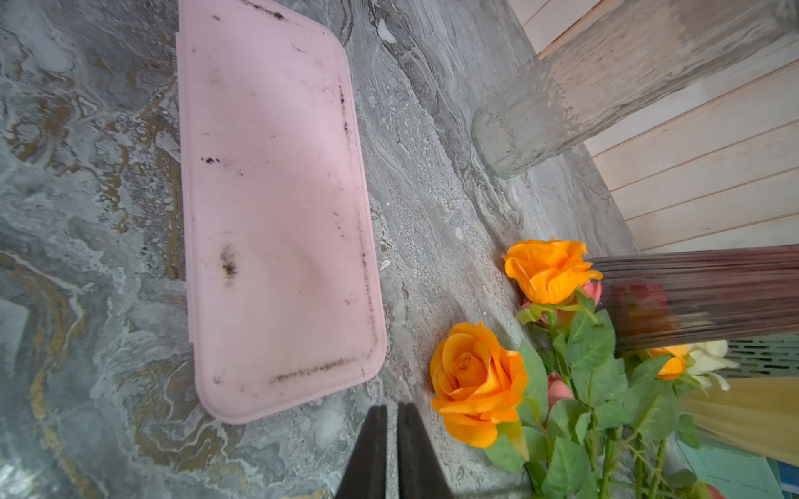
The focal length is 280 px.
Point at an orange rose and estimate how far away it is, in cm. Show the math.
Location: (478, 375)
Edge pixels: (444, 423), (505, 350)
Size in the image = √((505 − 444)² + (423 − 350)²) = 95 px
Real size ≈ 5.9 cm
Depth = focal length × real size / size in the image = 280 × 5.9 / 95 = 17.4 cm
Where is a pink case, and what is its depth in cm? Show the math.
Location: (287, 326)
Edge pixels: (184, 214), (366, 192)
Size in the image = √((366 − 184)² + (214 − 192)²) = 183 px
Real size ≈ 8.8 cm
Depth = focal length × real size / size in the image = 280 × 8.8 / 183 = 13.5 cm
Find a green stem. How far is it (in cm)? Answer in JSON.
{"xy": [656, 477], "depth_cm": 34.5}
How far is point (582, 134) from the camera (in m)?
0.240
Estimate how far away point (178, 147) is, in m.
0.138
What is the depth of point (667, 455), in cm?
40.5
